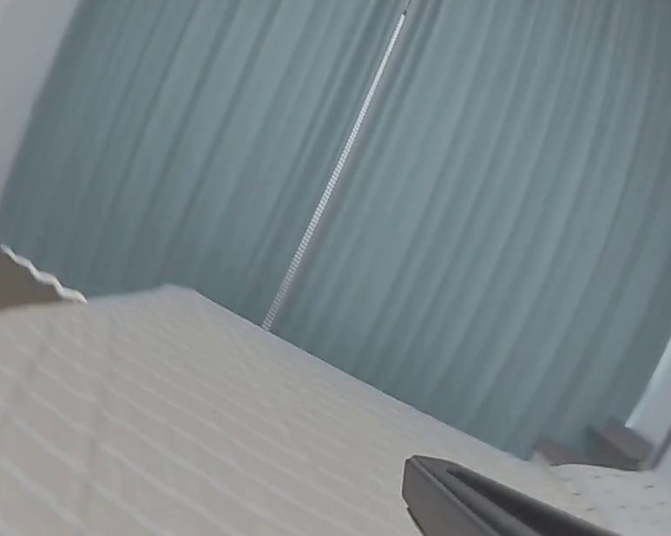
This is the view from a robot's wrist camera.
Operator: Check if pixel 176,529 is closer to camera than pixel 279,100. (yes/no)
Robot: Yes.
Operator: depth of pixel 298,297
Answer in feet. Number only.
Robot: 6.5
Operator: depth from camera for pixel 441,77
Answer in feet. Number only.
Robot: 6.2
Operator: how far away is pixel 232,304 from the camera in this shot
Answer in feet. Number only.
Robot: 6.5
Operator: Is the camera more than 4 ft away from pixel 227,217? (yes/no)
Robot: Yes.
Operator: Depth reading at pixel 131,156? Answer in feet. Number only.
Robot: 6.5
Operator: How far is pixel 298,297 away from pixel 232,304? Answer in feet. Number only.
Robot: 1.0
